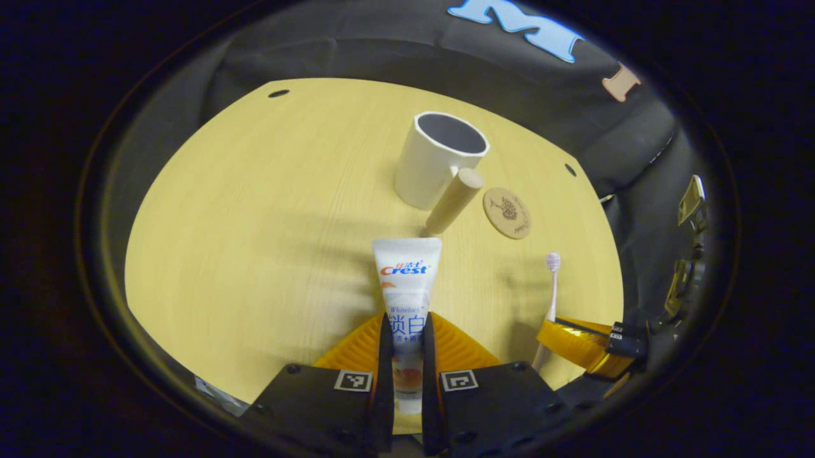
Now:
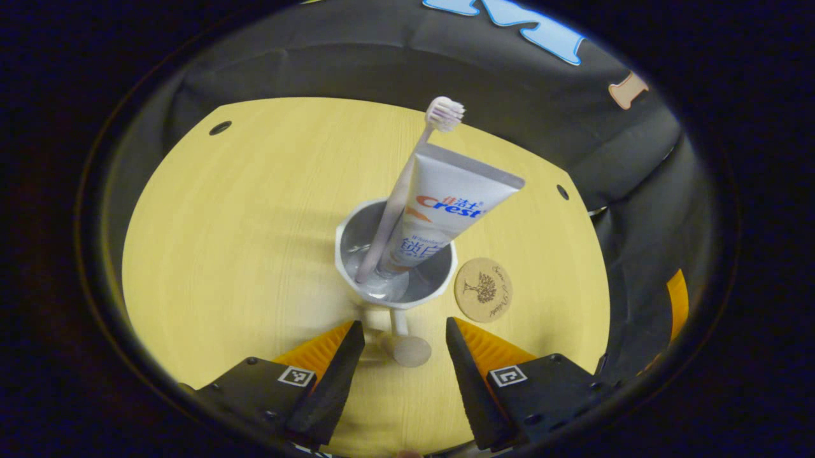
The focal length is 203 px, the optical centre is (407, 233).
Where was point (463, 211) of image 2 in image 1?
moved
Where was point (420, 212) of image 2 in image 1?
moved
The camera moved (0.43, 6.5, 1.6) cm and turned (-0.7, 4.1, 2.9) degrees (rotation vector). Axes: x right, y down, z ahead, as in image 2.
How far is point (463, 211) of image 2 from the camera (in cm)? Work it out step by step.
In image 1: it moved, so can't triangulate
Depth: about 9.5 cm
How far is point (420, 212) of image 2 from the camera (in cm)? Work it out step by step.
In image 1: it moved, so can't triangulate
Depth: about 10.1 cm
